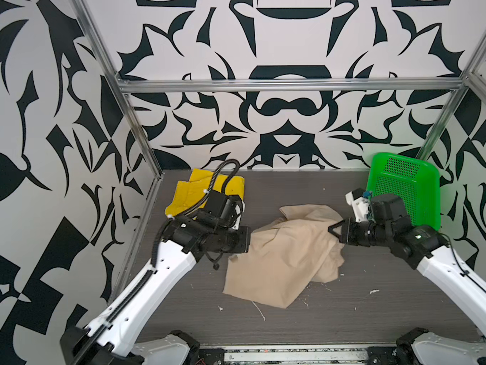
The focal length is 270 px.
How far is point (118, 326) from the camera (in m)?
0.400
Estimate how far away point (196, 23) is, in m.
0.822
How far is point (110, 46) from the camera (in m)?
0.873
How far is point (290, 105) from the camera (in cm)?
105.0
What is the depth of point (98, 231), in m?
0.875
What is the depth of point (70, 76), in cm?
76.2
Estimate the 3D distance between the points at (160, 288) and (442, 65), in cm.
109.1
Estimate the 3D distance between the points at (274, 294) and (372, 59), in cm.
84.1
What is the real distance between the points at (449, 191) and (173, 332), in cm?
106.6
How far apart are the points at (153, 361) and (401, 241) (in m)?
0.544
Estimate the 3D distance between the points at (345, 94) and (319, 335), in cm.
82.7
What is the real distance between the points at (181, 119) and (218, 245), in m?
0.699
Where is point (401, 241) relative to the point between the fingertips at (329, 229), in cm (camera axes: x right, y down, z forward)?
10.1, -0.1, -22.1
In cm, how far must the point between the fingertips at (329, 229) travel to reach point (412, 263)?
26.2
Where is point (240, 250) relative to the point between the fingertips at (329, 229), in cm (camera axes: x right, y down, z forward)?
-23.7, 3.9, -11.0
